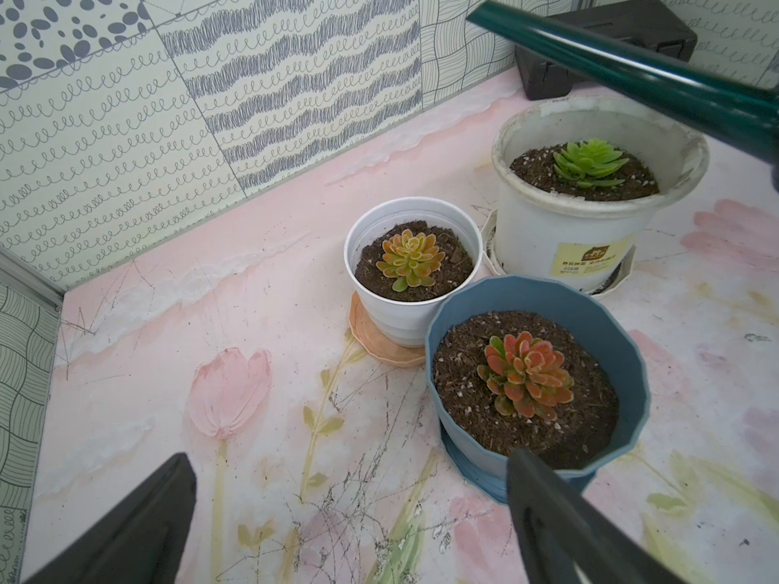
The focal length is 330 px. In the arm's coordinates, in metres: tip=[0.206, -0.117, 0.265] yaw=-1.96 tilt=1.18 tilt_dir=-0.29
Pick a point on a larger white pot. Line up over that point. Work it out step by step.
Larger white pot: at (562, 232)
Spot straight below the gripper: (418, 540)
Gap right in the image: about 0.168 m
Gap up in the image: about 0.204 m
Image right, in the arm's axes = (cos(yaw), sin(yaw)) = (cos(-1.96), sin(-1.96)) = (-0.379, -0.925)
Image up, in the arm's axes = (-sin(yaw), cos(yaw)) = (0.925, -0.379)
Move = gap right * image right + gap up * image up = 0.168 * (-0.379, -0.925) + 0.204 * (0.925, -0.379) = (0.125, -0.233) m
Goal = tip + move = (0.206, -0.117) + (0.125, -0.233) = (0.331, -0.350) m
Length of the move = sqrt(0.125^2 + (-0.233)^2) = 0.264 m
Lined up already (within 0.02 m)? 0.264 >= 0.02, so no
